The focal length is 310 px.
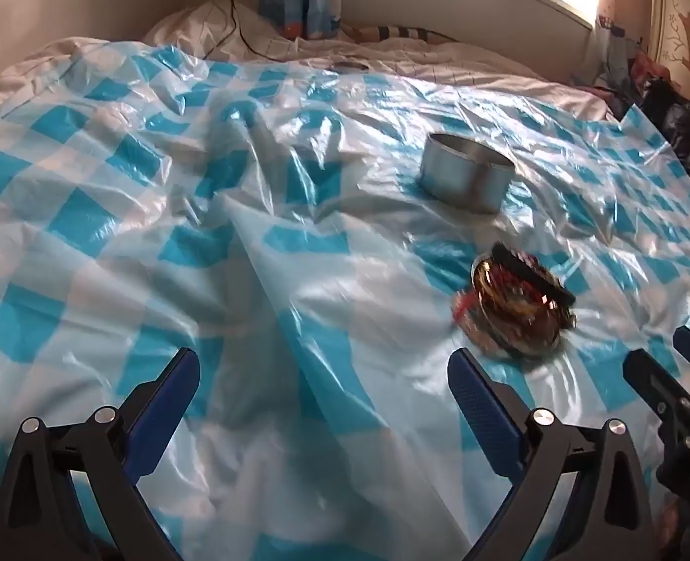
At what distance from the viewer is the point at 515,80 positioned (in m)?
0.65

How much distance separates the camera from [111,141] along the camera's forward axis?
235 millimetres

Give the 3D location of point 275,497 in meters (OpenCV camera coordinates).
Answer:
(-0.026, 0.089, 0.100)

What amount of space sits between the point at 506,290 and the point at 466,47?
42.74 inches

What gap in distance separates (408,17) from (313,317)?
3.915ft

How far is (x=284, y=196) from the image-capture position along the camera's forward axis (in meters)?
0.28

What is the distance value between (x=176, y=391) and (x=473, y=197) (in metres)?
0.28

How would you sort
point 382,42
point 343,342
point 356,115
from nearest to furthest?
point 343,342
point 356,115
point 382,42

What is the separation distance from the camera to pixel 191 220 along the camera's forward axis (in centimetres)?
25.0

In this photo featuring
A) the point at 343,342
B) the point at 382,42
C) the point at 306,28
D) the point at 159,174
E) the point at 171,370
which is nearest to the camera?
the point at 171,370

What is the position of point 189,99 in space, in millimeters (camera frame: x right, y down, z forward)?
(-241, -284, 378)

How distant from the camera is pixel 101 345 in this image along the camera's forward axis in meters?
0.14

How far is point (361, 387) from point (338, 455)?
0.03 metres

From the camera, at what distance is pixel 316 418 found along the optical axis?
0.13 metres

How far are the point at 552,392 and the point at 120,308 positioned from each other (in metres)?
0.27

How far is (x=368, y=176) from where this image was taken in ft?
0.92

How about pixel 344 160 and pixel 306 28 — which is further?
pixel 306 28

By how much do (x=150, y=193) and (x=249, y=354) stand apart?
212mm

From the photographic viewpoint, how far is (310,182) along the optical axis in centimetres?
28.3

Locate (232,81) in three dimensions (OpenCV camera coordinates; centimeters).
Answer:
(-22.4, -40.5, 50.3)

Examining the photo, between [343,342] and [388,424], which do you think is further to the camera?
[343,342]

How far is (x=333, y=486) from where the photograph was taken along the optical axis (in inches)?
4.08

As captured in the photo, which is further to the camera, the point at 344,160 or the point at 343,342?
the point at 344,160
